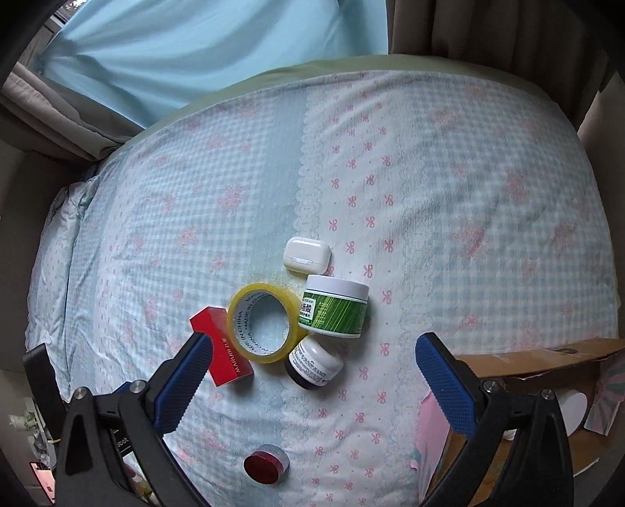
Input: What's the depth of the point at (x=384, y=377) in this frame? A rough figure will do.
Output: 24 cm
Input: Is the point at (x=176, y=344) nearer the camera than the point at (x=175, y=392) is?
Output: no
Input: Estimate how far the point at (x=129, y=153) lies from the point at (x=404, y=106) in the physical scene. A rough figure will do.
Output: 74 cm
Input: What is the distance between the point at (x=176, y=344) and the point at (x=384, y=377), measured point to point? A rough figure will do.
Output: 31 cm
